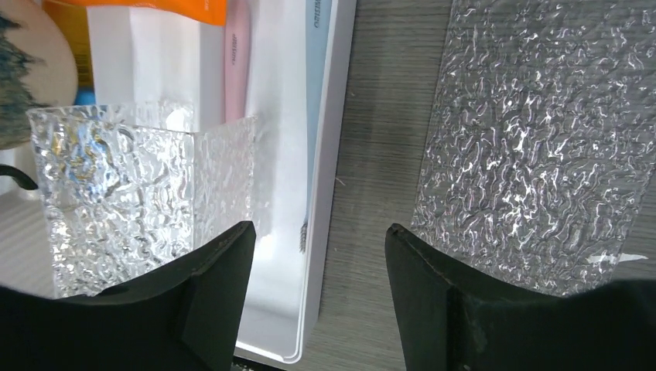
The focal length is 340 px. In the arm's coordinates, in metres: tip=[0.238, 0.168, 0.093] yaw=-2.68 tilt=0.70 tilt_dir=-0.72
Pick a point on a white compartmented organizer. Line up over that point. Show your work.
White compartmented organizer: pixel (281, 308)
Where the gripper would land: (355, 188)
Error right in the picture ~ -0.060 m
Error up in the picture ~ -0.105 m
Picture right, in the arm's axes = (cos(yaw), sin(yaw)) = (cos(-2.68), sin(-2.68)) = (-0.895, -0.445)
Picture up, in the arm's axes = (-sin(yaw), cos(yaw)) = (0.445, -0.895)
Move = error right * picture right + error up * picture up = -0.060 * (-0.895, -0.445) + (-0.105) * (0.445, -0.895) = (0.007, 0.121) m
Goal = tip + move = (0.238, 0.168) + (0.007, 0.121) = (0.245, 0.289) m
Distance to move = sqrt(0.007**2 + 0.121**2) = 0.121 m
Already lined up (within 0.02 m)? 0.121 >= 0.02, so no
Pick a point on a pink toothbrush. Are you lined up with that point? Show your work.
Pink toothbrush: pixel (237, 22)
Where the gripper would land: (355, 188)
Error right in the picture ~ -0.080 m
Error up in the picture ~ 0.108 m
Picture right, in the arm's axes = (cos(yaw), sin(yaw)) = (cos(-2.68), sin(-2.68)) = (-0.895, -0.445)
Picture up, in the arm's axes = (-sin(yaw), cos(yaw)) = (0.445, -0.895)
Move = error right * picture right + error up * picture up = -0.080 * (-0.895, -0.445) + 0.108 * (0.445, -0.895) = (0.120, -0.061) m
Goal = tip + move = (0.238, 0.168) + (0.120, -0.061) = (0.358, 0.107) m
Distance to move = sqrt(0.120**2 + (-0.061)**2) = 0.135 m
Lined up (within 0.02 m)? 0.135 >= 0.02, so no
